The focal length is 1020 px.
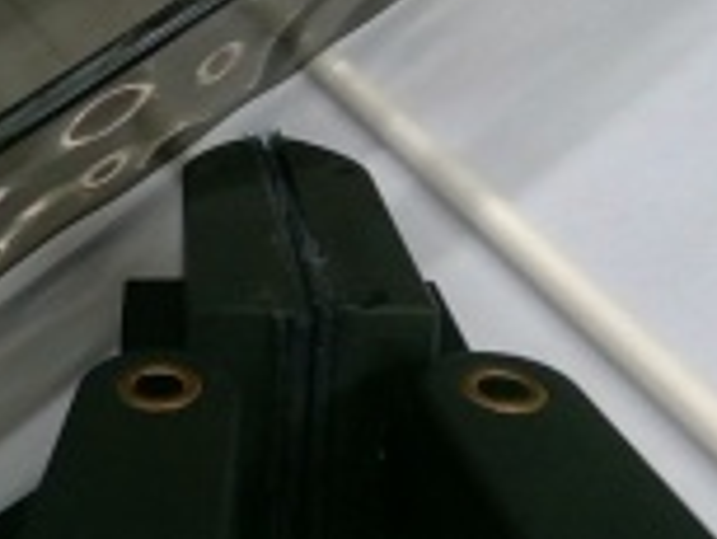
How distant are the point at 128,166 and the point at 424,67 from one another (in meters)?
0.043

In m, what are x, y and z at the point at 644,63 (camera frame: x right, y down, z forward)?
(0.038, -0.028, 0.143)

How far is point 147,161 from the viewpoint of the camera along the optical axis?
0.121 metres

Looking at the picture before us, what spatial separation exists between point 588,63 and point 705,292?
3.3 cm

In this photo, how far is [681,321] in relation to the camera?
0.431 ft

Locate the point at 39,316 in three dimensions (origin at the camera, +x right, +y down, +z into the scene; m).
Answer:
(-0.038, 0.006, 0.117)

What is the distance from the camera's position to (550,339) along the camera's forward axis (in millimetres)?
128

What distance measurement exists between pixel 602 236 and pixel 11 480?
0.077 metres

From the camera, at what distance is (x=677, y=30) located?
145mm

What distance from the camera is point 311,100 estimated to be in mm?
133

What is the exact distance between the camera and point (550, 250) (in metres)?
0.131

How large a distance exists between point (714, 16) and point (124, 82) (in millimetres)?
88

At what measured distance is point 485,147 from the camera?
134mm

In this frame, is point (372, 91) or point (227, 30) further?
point (372, 91)

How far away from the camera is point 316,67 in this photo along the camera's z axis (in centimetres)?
13.4

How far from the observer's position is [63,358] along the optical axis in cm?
11.6

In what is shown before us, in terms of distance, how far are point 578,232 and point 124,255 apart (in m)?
0.056

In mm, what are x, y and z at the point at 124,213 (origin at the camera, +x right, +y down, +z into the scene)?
(-29, -7, 123)
